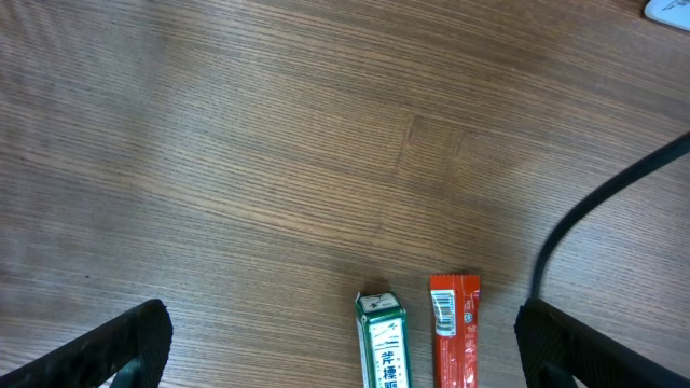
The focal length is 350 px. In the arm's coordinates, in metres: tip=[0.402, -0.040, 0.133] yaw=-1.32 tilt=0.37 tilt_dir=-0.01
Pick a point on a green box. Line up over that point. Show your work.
Green box: at (380, 340)
Spot straight below the gripper: (323, 223)
Offset right in the image ≈ 0.035 m
Offset up in the image ≈ -0.071 m
Image right, in the arm's axes = (cos(yaw), sin(yaw)) = (cos(-1.32), sin(-1.32)) = (0.248, -0.969)
Image up, in the arm's axes = (-sin(yaw), cos(yaw)) = (0.969, 0.248)
Move = offset right · image right + offset up · image up = 0.035 · (0.248, -0.969) + (-0.071) · (0.969, 0.248) = (-0.060, -0.052) m
Target = tip + move = (0.402, -0.040) + (-0.060, -0.052) = (0.342, -0.092) m
Length of the move = √((-0.060)² + (-0.052)²) = 0.079 m
Lined up before the move (within 0.02 m)? 0.079 ≥ 0.02, so no
